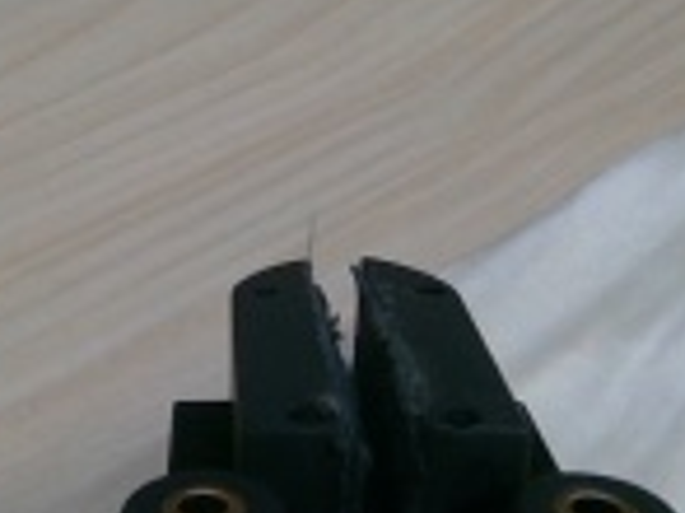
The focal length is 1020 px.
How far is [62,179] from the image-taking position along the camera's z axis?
0.205m

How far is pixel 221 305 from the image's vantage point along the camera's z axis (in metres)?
0.192

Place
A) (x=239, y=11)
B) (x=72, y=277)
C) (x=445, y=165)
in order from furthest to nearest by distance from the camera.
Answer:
(x=239, y=11) > (x=445, y=165) > (x=72, y=277)

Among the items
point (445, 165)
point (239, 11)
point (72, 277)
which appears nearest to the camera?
point (72, 277)

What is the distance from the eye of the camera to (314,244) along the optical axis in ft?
0.670

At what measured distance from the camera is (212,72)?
0.759 feet

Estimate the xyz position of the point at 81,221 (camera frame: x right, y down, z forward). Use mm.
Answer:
(-52, -7, 199)

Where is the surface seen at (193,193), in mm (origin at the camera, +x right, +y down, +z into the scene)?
(-31, -13, 208)

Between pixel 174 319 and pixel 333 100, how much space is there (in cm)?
7.1

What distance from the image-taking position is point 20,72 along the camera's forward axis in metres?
0.223

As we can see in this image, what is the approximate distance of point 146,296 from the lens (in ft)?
0.623

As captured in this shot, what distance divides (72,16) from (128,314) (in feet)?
0.289

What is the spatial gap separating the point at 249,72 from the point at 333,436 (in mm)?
165

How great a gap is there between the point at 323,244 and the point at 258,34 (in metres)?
0.065

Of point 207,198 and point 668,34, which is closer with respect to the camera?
point 207,198

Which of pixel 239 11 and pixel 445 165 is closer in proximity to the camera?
pixel 445 165

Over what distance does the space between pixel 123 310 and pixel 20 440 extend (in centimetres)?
3.2

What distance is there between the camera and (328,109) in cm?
22.9

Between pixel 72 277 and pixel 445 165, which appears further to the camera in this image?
pixel 445 165

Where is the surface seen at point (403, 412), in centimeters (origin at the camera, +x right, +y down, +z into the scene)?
(0.5, 1.3, 8.3)

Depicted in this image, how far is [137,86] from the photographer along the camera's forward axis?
0.226m

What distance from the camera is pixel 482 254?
8.06 inches

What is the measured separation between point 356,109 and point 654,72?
0.077m
